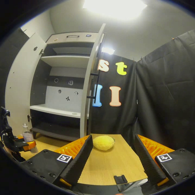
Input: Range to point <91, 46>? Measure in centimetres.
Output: ~61.9 centimetres
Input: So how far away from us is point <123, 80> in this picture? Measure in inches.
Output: ~45.0 inches
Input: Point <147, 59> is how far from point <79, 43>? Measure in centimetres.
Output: ~85.9 centimetres
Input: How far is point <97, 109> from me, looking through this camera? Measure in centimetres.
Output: ~107.9 centimetres
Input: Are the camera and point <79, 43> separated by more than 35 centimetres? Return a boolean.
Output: true
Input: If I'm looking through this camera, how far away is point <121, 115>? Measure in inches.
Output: ~44.2 inches
